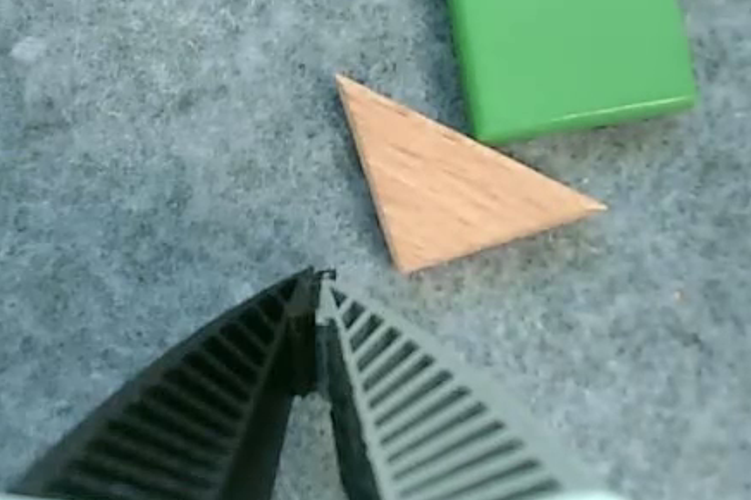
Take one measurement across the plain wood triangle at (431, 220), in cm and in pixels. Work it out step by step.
True size ≈ 2.4 cm
Edges: (406, 272), (471, 141)
Size in the image = sqrt((471 - 406)^2 + (272 - 141)^2) = 146 px
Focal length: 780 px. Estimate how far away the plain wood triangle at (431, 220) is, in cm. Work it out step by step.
Depth = focal length * true size / size in the image = 780 * 2.4 / 146 = 12.8 cm
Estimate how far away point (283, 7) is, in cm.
13.8
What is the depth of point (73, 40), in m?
0.140
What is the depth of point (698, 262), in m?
0.131
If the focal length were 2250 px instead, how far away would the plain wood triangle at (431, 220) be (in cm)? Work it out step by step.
Depth = focal length * true size / size in the image = 2250 * 2.4 / 146 = 37.0 cm
